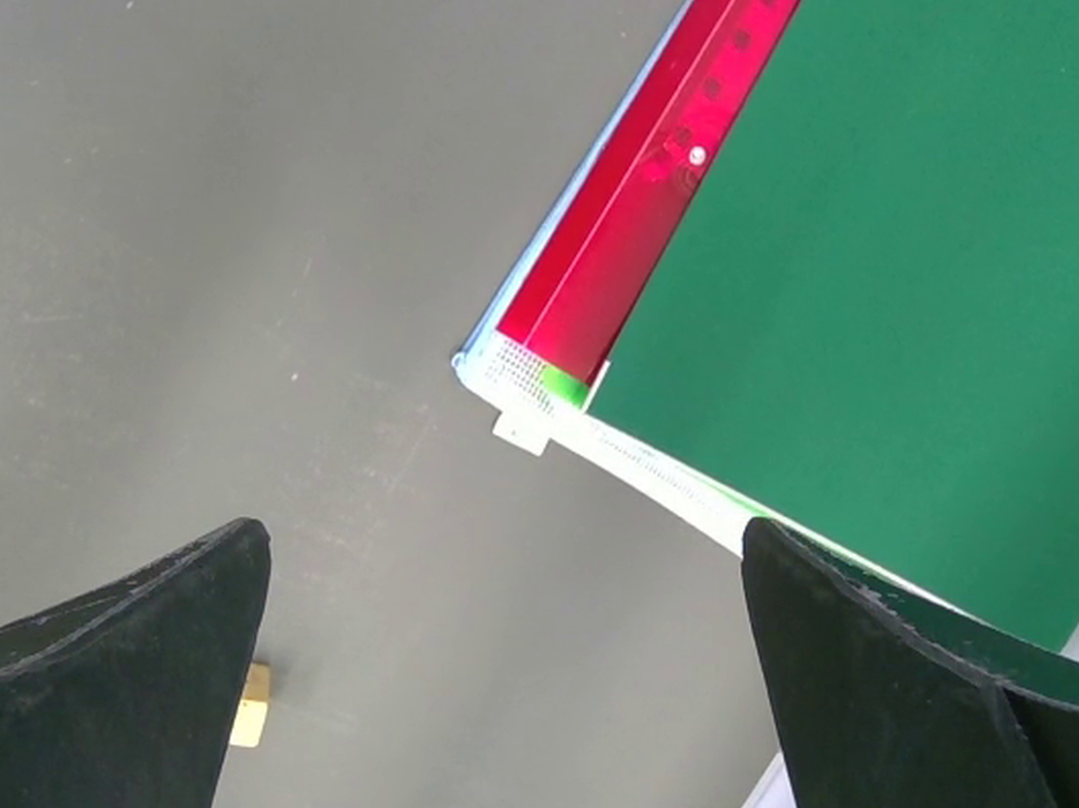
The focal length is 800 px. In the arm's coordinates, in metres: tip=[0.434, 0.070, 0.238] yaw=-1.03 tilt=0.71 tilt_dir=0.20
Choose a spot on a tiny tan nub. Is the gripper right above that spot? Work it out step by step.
Tiny tan nub: pixel (259, 705)
Where the gripper would land: (370, 370)
Offset right in the picture ≈ -0.055 m
Offset up in the picture ≈ -0.142 m
Picture right, in the arm's axes = (cos(yaw), sin(yaw)) = (cos(-1.03), sin(-1.03)) = (0.515, -0.857)
Picture up, in the arm's axes = (-sin(yaw), cos(yaw)) = (0.857, 0.515)
Move = offset right · picture right + offset up · picture up = -0.055 · (0.515, -0.857) + (-0.142) · (0.857, 0.515) = (-0.150, -0.026) m
Target = tip + move = (0.434, 0.070) + (-0.150, -0.026) = (0.284, 0.044) m
Distance to move = √((-0.150)² + (-0.026)²) = 0.152 m
Lined up (within 0.02 m)? 0.152 ≥ 0.02, so no
